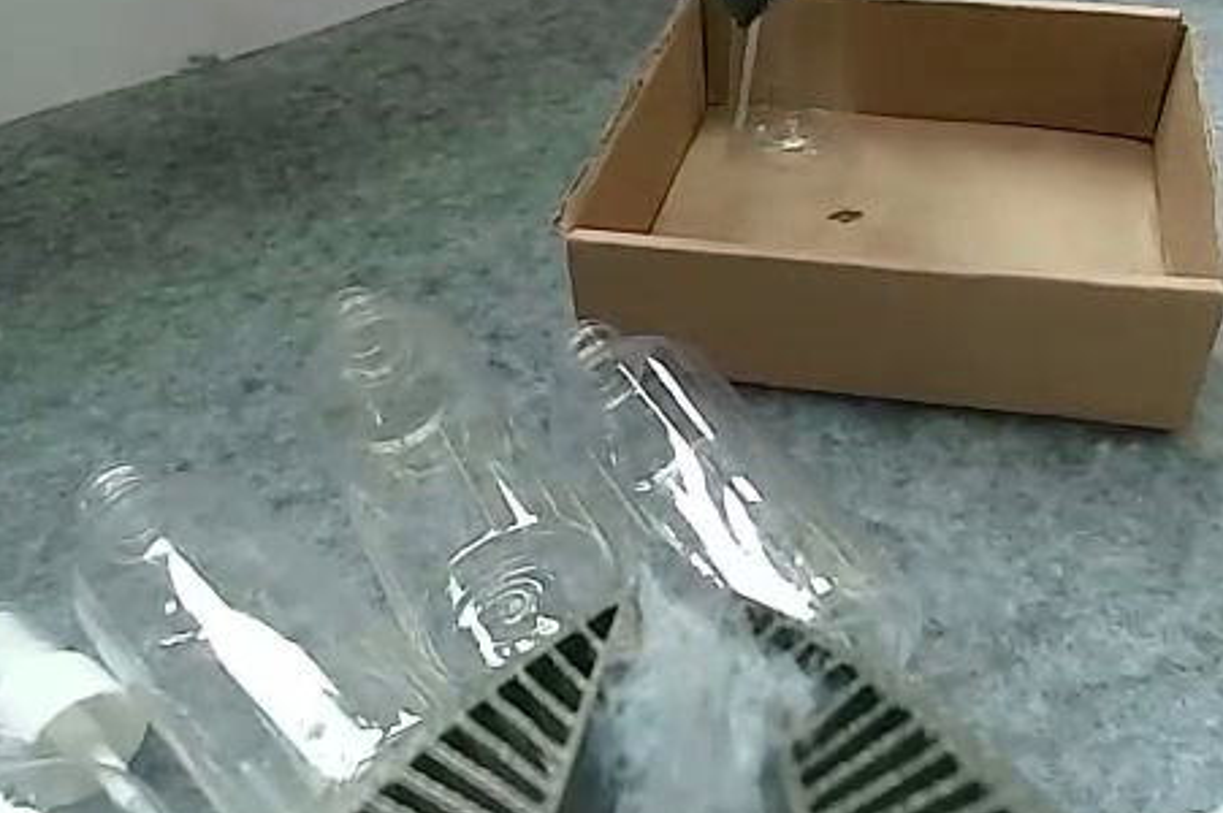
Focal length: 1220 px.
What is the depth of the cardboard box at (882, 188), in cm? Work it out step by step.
Physical size ≈ 15.8 cm
Opposite edges: (596, 157), (1221, 226)
Size in pixels = sqrt((1221 - 596)^2 + (226 - 157)^2) = 629 px
Distance from the camera = focal length * physical size / size in pixels = 1220 * 15.8 / 629 = 30.6 cm
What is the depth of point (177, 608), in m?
0.262
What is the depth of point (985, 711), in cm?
23.8
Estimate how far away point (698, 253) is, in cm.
28.4
